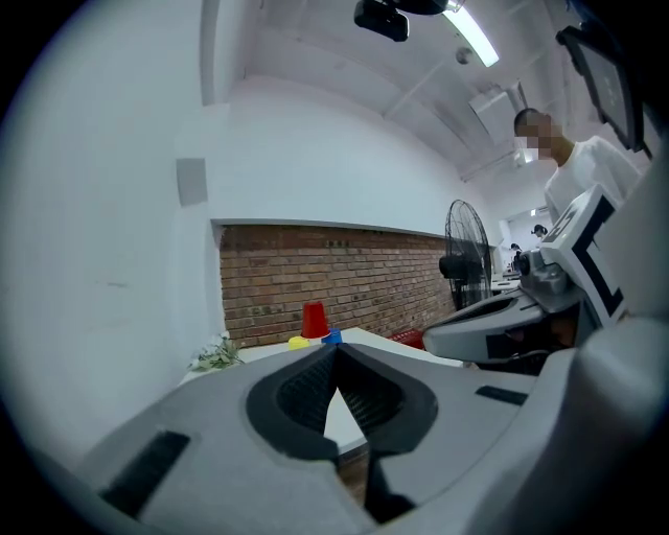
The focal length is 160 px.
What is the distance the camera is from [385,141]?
1.44 meters

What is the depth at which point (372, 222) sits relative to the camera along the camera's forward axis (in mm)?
1146

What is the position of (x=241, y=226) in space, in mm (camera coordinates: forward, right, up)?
(886, -579, 260)

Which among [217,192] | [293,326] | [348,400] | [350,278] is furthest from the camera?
[350,278]

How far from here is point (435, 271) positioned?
5.504ft

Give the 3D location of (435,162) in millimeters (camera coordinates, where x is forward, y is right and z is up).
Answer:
(1974, 1590, 1671)

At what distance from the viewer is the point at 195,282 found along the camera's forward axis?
0.58 m

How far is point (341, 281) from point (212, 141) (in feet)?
4.20

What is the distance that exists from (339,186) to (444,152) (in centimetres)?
289.7

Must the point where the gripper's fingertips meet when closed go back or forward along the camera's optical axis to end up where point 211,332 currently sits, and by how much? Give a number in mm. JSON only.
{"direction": "forward", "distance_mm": 480}

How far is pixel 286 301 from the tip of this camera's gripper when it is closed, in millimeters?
903

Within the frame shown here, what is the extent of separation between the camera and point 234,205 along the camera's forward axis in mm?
740

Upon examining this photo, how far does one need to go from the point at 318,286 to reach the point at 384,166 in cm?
127.6

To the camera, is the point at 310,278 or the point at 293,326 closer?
the point at 293,326

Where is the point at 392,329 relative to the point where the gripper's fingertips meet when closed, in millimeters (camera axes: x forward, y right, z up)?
(1161, 491, -484)

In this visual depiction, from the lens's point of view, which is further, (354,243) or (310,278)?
(354,243)

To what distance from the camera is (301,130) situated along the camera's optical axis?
3.205ft

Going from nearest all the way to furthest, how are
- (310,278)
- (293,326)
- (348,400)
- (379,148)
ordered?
(348,400) < (293,326) < (310,278) < (379,148)

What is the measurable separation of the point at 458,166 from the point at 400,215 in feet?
9.89

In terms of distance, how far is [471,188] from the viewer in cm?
276.2

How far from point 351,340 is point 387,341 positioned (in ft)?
0.54

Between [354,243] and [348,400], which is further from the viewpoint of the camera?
[354,243]

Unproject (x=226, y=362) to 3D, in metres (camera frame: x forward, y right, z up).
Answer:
(0.453, -0.392, -0.341)

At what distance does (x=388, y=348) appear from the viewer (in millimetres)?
557

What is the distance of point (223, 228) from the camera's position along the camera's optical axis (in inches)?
32.75

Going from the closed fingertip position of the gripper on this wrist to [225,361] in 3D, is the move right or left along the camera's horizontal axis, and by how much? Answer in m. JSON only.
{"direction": "left", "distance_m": 0.401}

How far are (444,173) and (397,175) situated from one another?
147.3 centimetres
